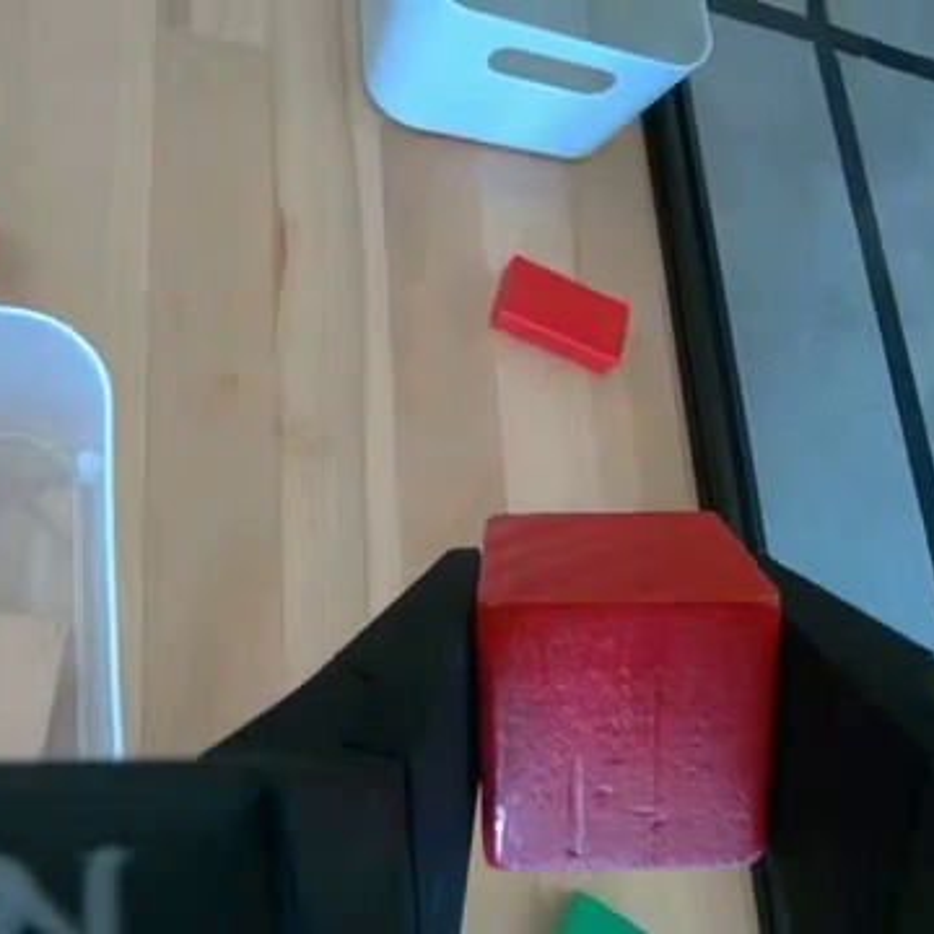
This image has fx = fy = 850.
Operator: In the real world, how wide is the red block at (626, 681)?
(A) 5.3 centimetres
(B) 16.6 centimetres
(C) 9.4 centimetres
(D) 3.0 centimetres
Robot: (D)
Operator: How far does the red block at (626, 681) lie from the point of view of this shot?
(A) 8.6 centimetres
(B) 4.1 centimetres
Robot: (A)
